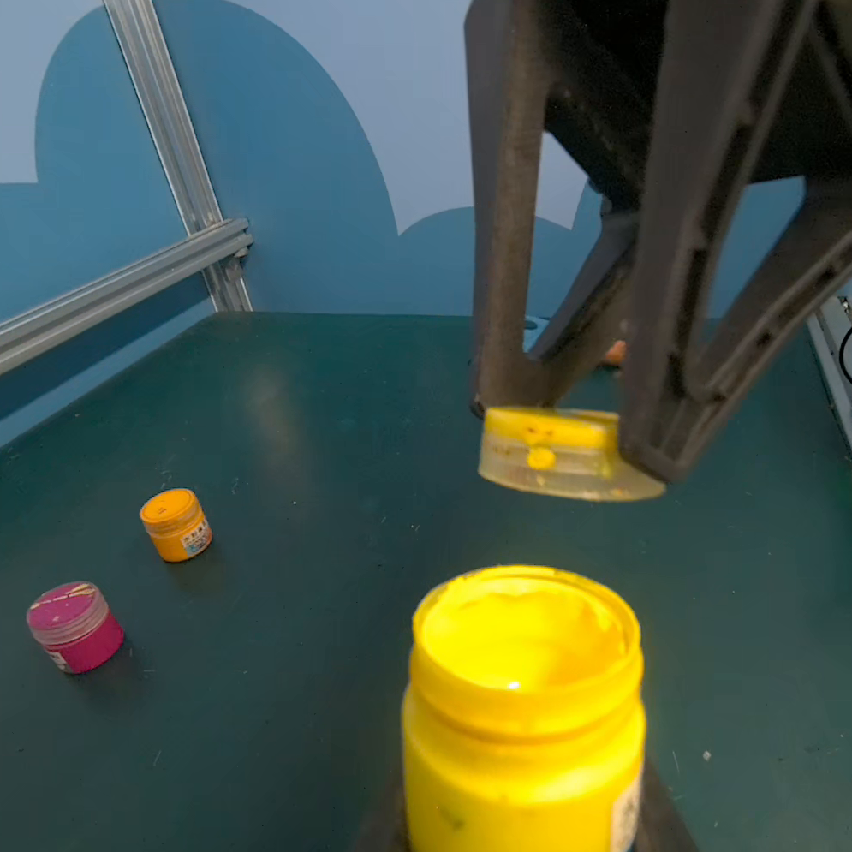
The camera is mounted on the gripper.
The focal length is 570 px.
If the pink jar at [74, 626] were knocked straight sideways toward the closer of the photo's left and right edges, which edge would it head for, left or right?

left

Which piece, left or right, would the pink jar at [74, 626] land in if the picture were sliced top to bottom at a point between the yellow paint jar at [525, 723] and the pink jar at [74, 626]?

left

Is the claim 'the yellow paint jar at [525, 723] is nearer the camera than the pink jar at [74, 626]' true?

yes

